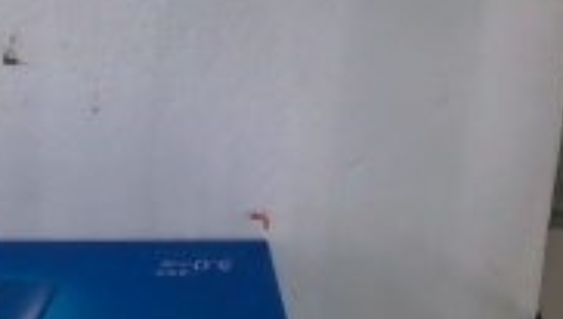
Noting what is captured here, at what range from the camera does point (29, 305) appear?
0.831ft

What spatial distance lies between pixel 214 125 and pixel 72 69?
0.07 m

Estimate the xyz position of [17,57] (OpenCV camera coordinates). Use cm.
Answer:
(-11.7, -4.5, 28.8)

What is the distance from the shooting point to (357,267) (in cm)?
33.8

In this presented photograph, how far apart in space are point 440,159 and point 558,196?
0.13m

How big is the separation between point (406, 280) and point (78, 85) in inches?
7.32

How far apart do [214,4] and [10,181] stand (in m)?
0.12

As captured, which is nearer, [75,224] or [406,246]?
[75,224]

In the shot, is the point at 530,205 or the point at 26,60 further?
the point at 530,205

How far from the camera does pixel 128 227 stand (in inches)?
12.44

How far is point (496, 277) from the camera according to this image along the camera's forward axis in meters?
0.35

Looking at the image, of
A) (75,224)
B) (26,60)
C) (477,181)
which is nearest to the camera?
(26,60)

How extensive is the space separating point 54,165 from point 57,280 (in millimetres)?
57

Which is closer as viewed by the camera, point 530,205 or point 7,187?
point 7,187

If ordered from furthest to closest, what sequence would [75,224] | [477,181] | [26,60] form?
[477,181]
[75,224]
[26,60]

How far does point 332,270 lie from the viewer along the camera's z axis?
0.34 m

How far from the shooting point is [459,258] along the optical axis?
34.4 cm

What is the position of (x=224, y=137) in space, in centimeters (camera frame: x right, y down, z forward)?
(-2.7, -1.0, 31.0)

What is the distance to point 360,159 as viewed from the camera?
0.32 m

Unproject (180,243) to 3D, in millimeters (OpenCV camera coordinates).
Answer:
(-48, 40, 317)

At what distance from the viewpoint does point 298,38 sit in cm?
30.2

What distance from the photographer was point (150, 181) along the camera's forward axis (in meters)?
0.31

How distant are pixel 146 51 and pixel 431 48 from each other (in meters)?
0.13
